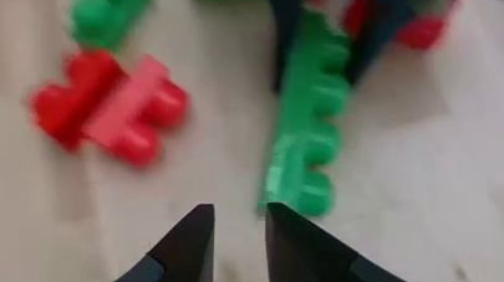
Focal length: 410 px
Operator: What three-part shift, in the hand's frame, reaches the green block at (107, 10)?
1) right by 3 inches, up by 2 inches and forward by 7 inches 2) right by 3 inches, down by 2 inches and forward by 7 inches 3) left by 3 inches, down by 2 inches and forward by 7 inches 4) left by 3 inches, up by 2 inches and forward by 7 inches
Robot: 4
